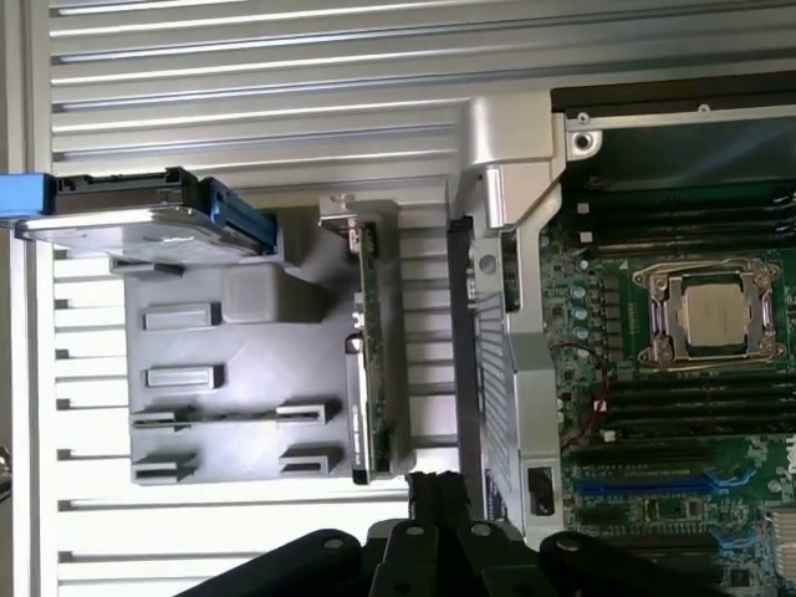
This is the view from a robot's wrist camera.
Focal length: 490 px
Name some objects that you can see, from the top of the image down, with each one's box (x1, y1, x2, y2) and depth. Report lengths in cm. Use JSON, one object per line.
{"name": "silver computer case", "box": [449, 92, 566, 546], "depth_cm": 20.6}
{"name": "hard drive", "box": [15, 168, 277, 265], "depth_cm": 23.9}
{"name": "green expansion card", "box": [541, 182, 796, 597], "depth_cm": 34.0}
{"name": "silver CPU processor", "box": [633, 259, 785, 371], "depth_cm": 33.7}

